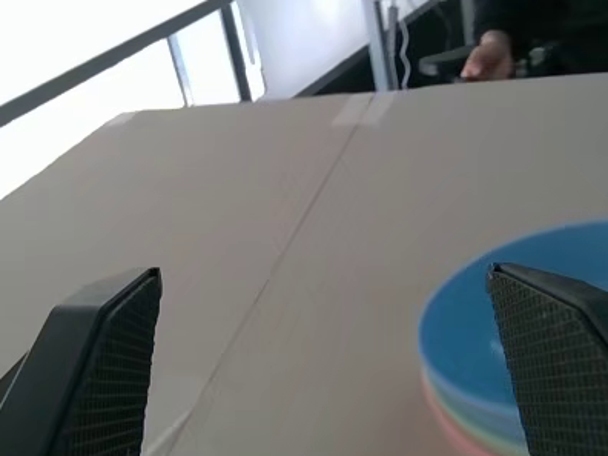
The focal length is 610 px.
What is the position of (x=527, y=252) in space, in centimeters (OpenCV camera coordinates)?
(10.7, 1.2, 29.7)

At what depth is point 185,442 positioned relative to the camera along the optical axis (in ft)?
1.086

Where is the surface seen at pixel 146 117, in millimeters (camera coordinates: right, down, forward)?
(-236, -165, 897)

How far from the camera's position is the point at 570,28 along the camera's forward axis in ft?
3.215

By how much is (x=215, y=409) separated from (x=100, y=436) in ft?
0.959

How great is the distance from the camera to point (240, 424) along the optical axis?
0.337m

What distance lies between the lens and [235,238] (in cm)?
52.0

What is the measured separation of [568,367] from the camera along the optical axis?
0.263 ft

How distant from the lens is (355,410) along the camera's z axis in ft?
1.078

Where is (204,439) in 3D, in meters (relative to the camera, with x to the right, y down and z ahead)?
(-0.055, 0.118, 0.331)

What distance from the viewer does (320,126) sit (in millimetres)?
705

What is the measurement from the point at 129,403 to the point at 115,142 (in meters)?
0.799

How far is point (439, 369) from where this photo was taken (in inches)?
10.75

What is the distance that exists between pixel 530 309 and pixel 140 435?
0.062 m

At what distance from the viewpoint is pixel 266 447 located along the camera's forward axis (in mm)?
320

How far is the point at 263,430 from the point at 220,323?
10.8cm

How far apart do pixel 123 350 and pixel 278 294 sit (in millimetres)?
358
